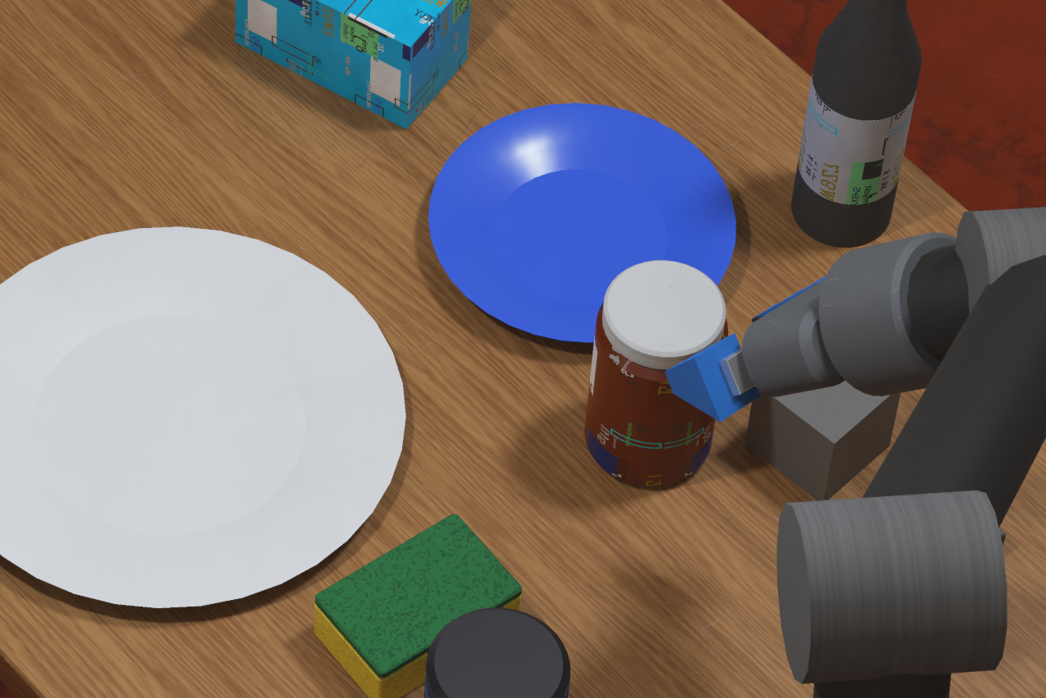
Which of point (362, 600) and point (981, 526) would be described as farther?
point (362, 600)

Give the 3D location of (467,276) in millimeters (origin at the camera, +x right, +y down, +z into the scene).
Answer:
(-32, -42, 2321)

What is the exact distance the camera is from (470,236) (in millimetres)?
2346

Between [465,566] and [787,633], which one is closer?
[787,633]

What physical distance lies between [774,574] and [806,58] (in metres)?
1.353

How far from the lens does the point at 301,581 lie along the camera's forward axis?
2.205 meters

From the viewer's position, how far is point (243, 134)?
239.8 cm

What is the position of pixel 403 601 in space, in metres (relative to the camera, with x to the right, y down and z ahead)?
(-0.064, 0.136, 2.156)

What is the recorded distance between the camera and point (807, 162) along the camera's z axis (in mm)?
2332

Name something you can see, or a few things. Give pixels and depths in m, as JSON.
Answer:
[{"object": "block", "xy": [821, 435], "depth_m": 2.213}, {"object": "sponge", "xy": [409, 605], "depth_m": 2.155}]

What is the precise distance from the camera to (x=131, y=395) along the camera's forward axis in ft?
7.450

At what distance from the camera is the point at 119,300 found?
7.568 feet

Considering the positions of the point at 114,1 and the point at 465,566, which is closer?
the point at 465,566

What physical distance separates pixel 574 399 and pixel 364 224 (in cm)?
17.4

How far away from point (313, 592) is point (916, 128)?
4.568 feet

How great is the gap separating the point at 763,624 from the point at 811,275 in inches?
9.83

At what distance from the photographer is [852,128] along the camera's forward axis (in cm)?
228.5

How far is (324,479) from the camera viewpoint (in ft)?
7.333
